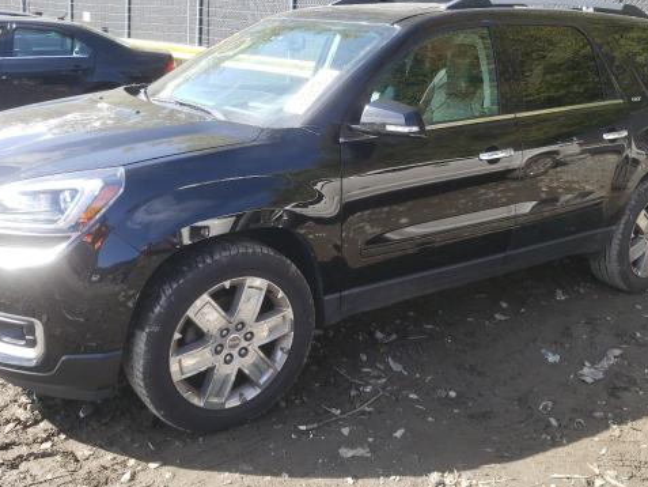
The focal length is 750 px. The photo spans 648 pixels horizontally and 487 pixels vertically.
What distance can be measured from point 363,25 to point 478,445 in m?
2.12

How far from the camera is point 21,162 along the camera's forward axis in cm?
305

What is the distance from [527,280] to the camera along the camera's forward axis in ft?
17.0

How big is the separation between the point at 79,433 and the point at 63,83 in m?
6.22

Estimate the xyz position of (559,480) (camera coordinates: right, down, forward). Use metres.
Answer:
(0.96, 0.97, 3.11)

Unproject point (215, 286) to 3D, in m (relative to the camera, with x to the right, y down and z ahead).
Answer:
(-0.44, 0.17, 3.06)

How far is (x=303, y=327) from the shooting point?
3.37 meters

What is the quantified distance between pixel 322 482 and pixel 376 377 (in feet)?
2.90

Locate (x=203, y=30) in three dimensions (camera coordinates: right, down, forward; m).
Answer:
(-2.23, -3.93, 13.73)

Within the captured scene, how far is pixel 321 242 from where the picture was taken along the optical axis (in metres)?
3.36

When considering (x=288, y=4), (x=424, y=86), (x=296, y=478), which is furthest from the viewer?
(x=288, y=4)

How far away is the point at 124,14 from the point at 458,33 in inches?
514

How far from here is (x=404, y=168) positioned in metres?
3.55

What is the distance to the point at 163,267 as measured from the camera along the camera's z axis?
3.02 metres

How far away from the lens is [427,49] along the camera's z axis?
371 cm

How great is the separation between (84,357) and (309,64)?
1.79 meters

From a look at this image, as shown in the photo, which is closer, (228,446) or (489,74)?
(228,446)

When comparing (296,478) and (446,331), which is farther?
(446,331)

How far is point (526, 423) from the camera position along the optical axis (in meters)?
3.52

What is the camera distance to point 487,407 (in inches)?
143

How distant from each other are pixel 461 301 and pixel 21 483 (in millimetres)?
2806

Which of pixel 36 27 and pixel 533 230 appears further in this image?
pixel 36 27

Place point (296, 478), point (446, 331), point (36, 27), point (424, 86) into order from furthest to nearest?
point (36, 27)
point (446, 331)
point (424, 86)
point (296, 478)
